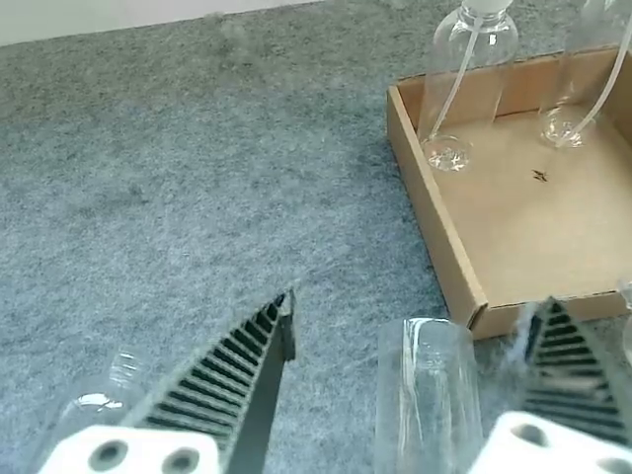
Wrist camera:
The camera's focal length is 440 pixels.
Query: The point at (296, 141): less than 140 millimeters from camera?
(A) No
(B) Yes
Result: (A)
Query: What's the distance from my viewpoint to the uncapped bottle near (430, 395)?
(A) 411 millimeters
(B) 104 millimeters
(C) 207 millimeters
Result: (C)
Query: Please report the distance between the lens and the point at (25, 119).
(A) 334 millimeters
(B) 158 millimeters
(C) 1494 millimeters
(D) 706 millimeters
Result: (A)
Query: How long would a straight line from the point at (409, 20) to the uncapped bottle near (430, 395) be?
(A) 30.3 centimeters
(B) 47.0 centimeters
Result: (A)
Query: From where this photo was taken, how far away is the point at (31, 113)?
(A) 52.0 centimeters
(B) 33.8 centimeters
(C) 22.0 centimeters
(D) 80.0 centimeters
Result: (B)
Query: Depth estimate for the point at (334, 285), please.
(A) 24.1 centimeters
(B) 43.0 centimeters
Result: (A)
